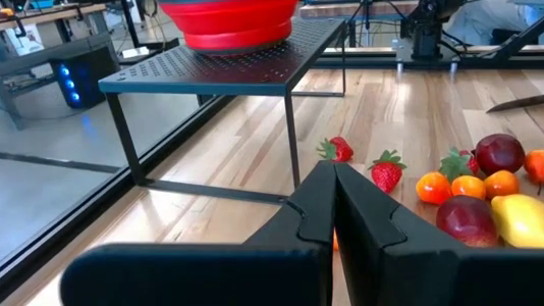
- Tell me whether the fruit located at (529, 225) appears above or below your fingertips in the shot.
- Below
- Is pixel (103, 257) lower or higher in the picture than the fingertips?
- Lower
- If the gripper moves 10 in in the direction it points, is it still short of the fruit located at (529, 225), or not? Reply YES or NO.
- NO
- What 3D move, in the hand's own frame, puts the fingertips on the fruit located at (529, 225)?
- Right 17.3 cm, down 11.2 cm, forward 12.6 cm
